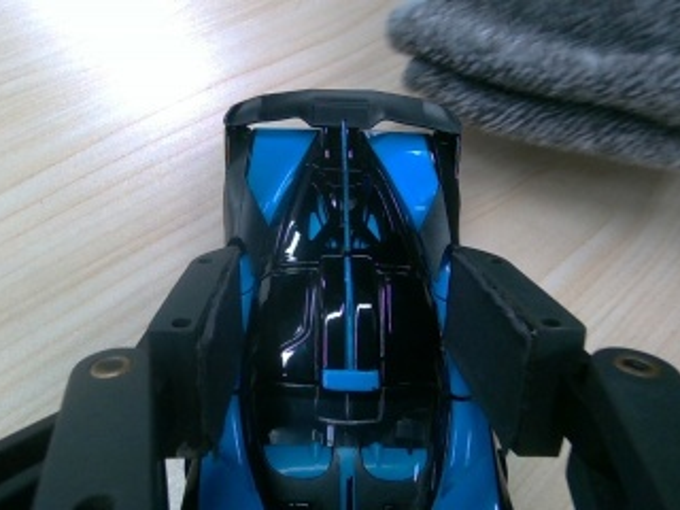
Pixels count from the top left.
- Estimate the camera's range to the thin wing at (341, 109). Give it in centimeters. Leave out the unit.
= 12.2
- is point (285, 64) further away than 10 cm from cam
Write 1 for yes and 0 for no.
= 1
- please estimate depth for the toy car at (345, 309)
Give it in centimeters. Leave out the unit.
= 8.9
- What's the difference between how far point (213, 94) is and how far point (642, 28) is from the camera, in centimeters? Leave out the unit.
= 5.5
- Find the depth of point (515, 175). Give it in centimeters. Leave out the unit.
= 17.3
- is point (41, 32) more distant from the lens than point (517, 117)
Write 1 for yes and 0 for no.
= 1
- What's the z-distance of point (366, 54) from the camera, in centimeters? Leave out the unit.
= 20.4
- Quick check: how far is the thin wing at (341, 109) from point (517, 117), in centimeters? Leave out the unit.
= 5.7
